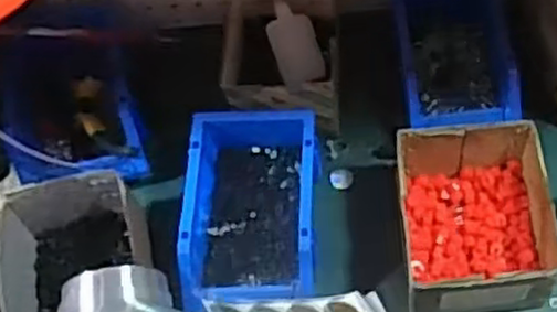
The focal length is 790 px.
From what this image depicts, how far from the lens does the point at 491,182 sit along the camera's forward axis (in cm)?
75.9

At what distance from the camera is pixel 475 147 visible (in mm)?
740

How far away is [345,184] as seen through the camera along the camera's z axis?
0.81m

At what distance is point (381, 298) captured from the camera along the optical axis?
754 mm

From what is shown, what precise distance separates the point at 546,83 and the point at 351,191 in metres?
0.24

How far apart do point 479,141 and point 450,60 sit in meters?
0.14

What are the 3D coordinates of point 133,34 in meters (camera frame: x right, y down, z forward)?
(-0.149, -0.130, 0.881)

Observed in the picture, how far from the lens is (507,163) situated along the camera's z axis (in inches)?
30.13

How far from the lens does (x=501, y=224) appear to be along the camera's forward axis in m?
0.74

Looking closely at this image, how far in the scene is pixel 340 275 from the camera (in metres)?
0.76

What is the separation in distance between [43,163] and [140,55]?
0.16 m

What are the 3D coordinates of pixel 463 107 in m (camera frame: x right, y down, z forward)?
(0.196, -0.051, 0.825)

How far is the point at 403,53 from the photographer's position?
771mm

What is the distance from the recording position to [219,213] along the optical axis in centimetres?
79.5

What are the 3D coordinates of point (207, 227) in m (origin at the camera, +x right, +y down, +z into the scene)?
(-0.063, 0.067, 0.781)
